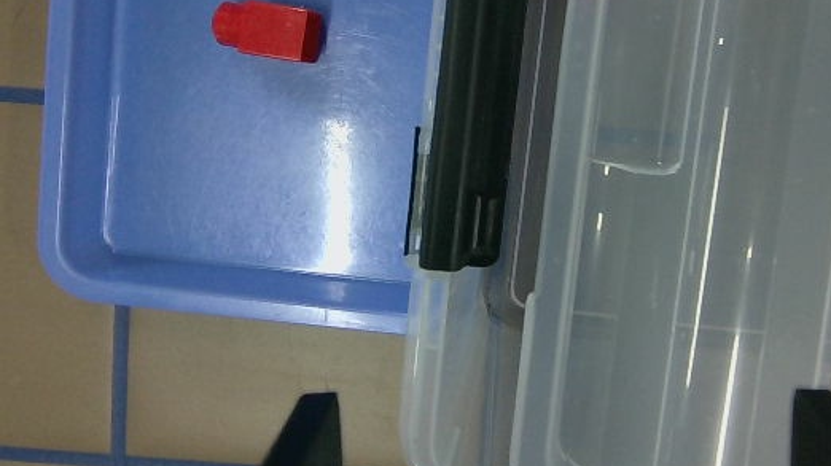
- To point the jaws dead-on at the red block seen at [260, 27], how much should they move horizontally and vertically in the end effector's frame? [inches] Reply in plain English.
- To line the gripper up with the red block seen at [260, 27] in its own frame, it should move 6.3 inches left and 3.6 inches up.
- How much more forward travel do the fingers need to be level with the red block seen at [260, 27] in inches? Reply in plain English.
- For the fingertips to be even with the red block seen at [260, 27], the arm must advance 11.0 inches.
